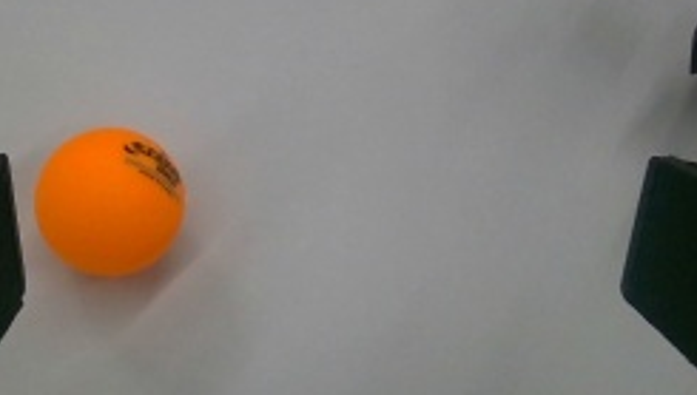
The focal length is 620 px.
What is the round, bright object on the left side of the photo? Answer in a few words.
A ping-pong ball
Looking at this photo, what's the depth of the point at (192, 89)?
About 21.1 centimetres
Is it the orange ball located at (112, 200) or the point at (399, 387) that's closer to the camera?
The orange ball located at (112, 200)
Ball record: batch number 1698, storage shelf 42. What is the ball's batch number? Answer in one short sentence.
The ball's batch number is 1698.
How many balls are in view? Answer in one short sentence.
There is one ball in view.
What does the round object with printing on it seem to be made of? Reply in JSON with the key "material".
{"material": "plastic"}
What's the depth to the point at (274, 336)?
About 18.4 centimetres
Tell me the distance between the camera and the point at (584, 368).
About 21.9 centimetres
